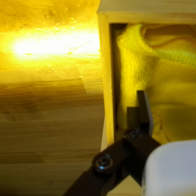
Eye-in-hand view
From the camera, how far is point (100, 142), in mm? Depth: 328 mm.
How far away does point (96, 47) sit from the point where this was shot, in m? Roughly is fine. That's 0.20 m.
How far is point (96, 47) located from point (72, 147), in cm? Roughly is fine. Just about 21 cm.
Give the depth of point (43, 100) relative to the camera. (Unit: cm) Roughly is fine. I'd say 27 cm.
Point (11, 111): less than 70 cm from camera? Yes.
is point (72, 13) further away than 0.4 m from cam No.
